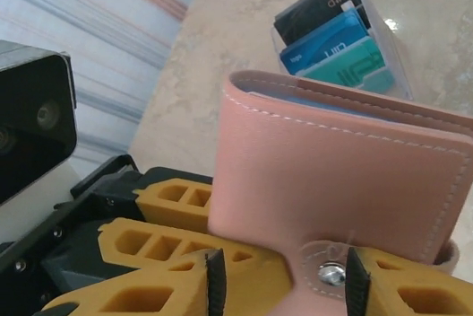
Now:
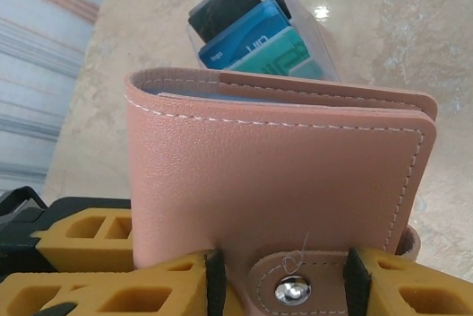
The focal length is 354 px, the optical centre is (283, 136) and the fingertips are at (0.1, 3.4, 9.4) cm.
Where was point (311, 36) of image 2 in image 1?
[387, 46]
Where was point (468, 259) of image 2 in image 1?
out of view
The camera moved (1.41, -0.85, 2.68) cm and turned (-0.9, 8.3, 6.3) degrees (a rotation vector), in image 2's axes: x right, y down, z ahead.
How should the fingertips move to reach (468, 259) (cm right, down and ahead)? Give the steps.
Same point in image 1: out of view, so can't triangulate
Depth by eye ≈ 23.4 cm
Right of the camera = (x - centre x) * depth / focal length = (468 - 283) * 23.4 / 354 = 12.2 cm
Down from the camera = (y - centre y) * depth / focal length = (259 - 136) * 23.4 / 354 = 8.1 cm
Offset = (right, down, depth) - fingertips = (12.2, 8.1, 23.4) - (0.1, 3.4, 9.4) = (12.1, 4.7, 14.0) cm
Between the fingers? no
